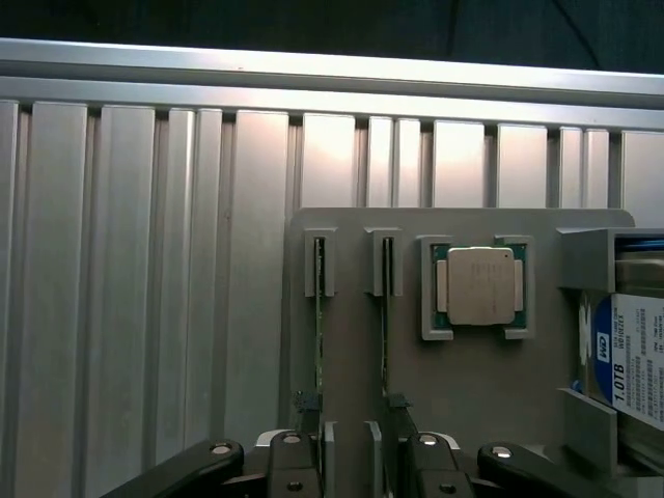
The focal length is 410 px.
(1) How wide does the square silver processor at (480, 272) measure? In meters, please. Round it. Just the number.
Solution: 0.04
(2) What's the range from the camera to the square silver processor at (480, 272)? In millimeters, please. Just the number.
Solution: 226
